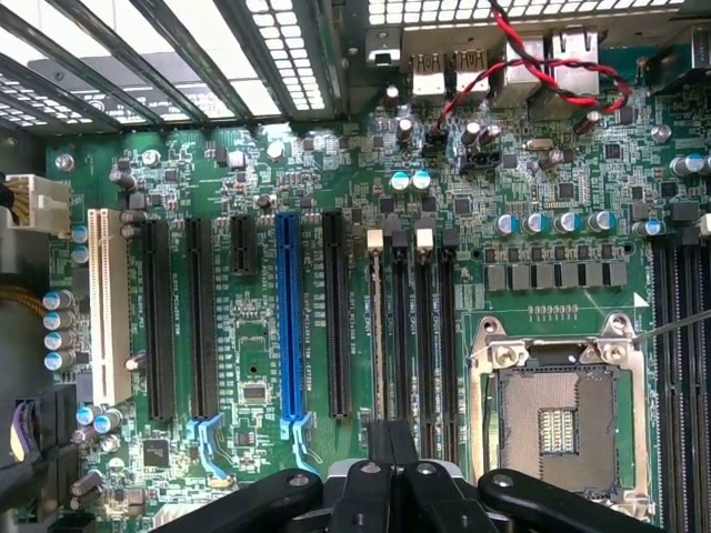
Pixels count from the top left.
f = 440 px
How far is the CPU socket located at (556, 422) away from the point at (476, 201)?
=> approx 10.4 cm
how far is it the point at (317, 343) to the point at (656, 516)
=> They're about 16.8 cm apart.
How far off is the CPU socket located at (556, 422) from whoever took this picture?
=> It's roughly 19.2 cm from the lens.
